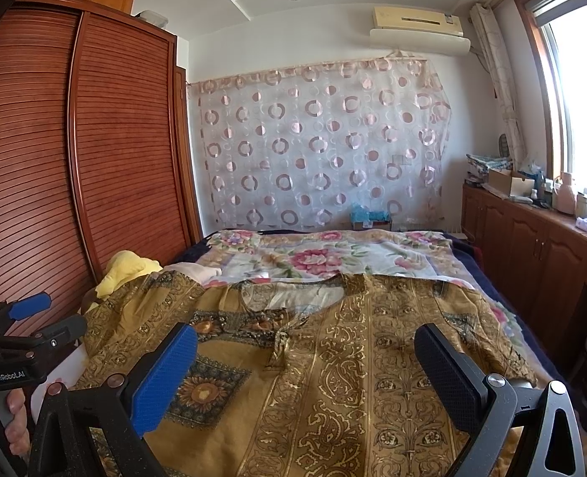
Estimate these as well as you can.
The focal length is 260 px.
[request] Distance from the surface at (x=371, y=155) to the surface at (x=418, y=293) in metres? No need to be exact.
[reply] About 1.8 m apart.
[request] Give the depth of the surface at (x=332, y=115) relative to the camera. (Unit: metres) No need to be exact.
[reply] Looks like 1.9 m.
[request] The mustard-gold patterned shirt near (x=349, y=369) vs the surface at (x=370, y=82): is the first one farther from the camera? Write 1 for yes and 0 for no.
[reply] 0
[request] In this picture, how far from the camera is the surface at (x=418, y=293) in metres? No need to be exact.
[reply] 0.4 m from the camera.
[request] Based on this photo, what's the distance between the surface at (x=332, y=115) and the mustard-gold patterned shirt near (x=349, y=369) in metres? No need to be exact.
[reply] Around 2.0 m, point to point.
